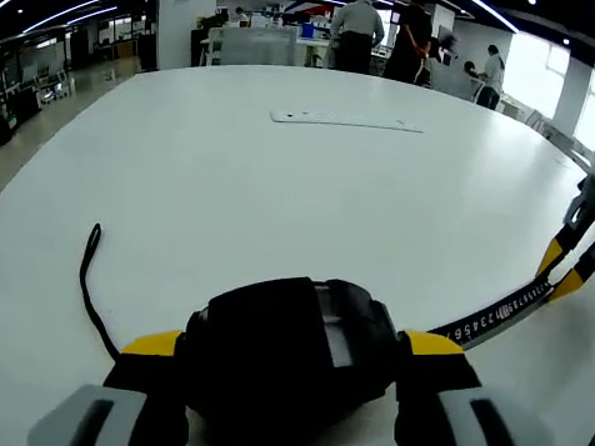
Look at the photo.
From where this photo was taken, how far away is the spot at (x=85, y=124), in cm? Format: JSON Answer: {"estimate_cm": 36.9}
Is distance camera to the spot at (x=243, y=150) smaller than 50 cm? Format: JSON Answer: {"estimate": true}
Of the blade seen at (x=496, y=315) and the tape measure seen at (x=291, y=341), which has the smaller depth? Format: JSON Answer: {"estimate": "tape measure"}
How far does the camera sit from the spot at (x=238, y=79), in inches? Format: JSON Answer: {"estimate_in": 24.8}
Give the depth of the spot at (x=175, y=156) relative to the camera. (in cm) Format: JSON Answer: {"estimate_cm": 29.0}
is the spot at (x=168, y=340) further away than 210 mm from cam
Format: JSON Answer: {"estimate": false}
